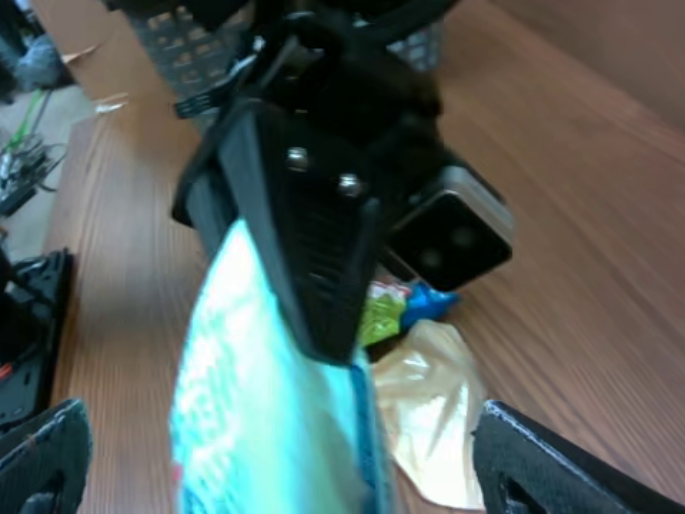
- How far ahead of your fingertips is the packet at [261, 386], counting only the way the gripper faces in cm?
= 1.5
- distance left right from fingers to the packet at [261, 386] in cm?
= 0.4 to the left
